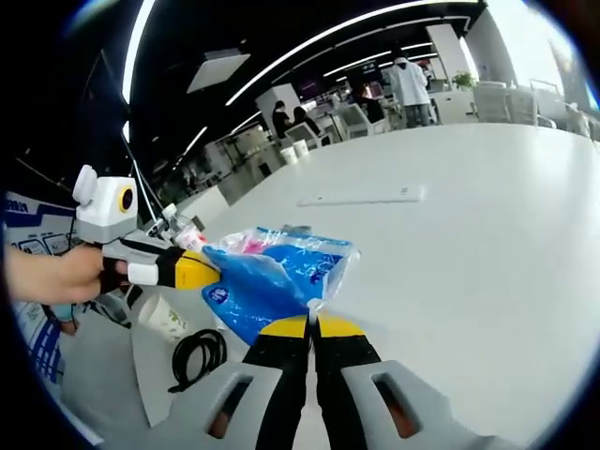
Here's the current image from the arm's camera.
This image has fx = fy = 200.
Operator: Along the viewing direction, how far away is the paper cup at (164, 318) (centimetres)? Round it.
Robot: 22 cm
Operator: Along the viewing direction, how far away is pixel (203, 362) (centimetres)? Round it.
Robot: 19 cm
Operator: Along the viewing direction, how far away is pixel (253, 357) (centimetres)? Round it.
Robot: 6 cm
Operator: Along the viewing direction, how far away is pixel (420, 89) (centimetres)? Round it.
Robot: 172 cm
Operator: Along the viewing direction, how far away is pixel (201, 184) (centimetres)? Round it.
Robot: 450 cm
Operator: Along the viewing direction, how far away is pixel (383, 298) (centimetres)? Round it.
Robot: 19 cm
